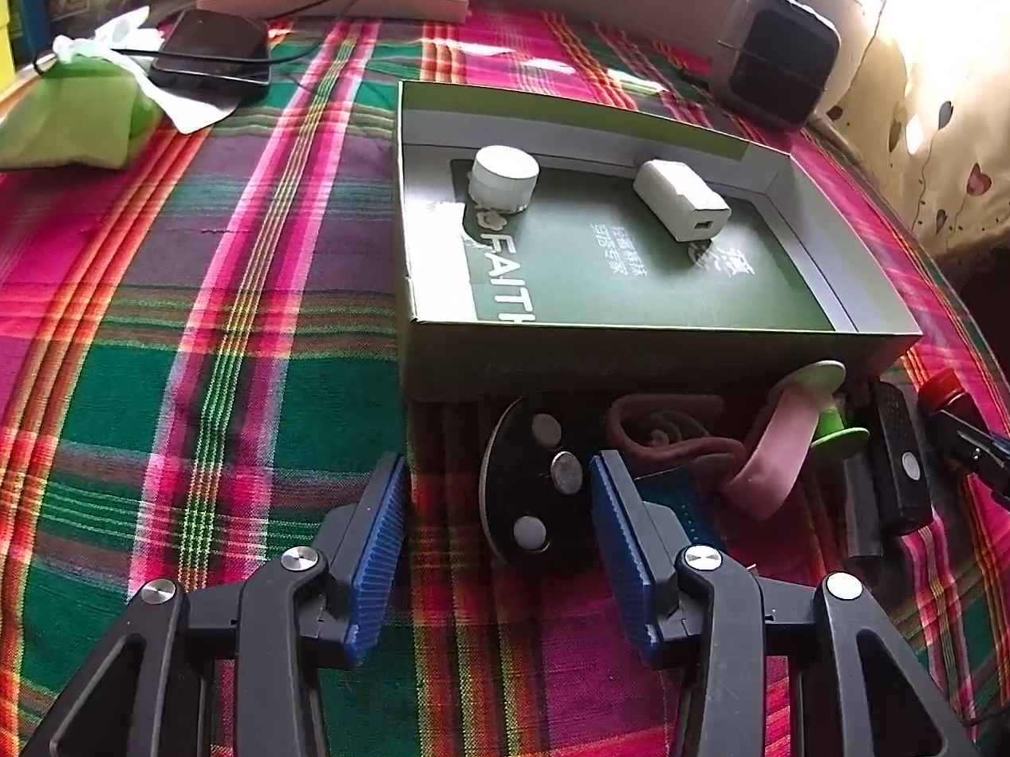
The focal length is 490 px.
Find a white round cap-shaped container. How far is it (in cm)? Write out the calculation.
Position in the image: (503, 175)
Opposite edges: (471, 172), (534, 184)
Size in pixels = sqrt((534 - 471)**2 + (184 - 172)**2) = 64 px
Real size ~ 2.6 cm
Depth = focal length * real size / size in pixels = 490 * 2.6 / 64 = 19.9 cm
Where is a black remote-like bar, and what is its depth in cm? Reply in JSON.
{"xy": [898, 456], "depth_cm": 14.0}
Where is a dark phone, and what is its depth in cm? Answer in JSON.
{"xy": [212, 45], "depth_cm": 23.0}
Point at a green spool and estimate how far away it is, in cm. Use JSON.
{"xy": [837, 428], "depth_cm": 13.8}
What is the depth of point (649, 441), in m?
0.131
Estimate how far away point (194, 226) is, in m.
0.165
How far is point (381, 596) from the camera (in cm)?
8.2
